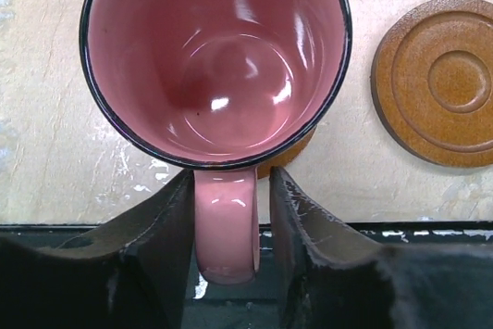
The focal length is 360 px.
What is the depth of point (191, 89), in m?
0.16
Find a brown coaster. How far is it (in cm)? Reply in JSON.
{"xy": [459, 65], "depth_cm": 23.1}
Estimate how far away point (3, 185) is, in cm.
23.1
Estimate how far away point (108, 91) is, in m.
0.11
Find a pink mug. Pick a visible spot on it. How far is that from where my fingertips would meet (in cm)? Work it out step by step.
Where the fingertips would meet: pixel (233, 175), depth ≈ 14.8 cm
Pink mug: pixel (216, 18), depth ≈ 15.6 cm
Ahead = object depth − fingertip depth = 15.6 − 14.8 = 0.8 cm
Right of the fingertips ≈ -0.8 cm
Down from the fingertips ≈ -6.6 cm
Distance = √(ahead² + right² + down²) = √(0.8² + (-0.8)² + (-6.6)²) = 6.7 cm
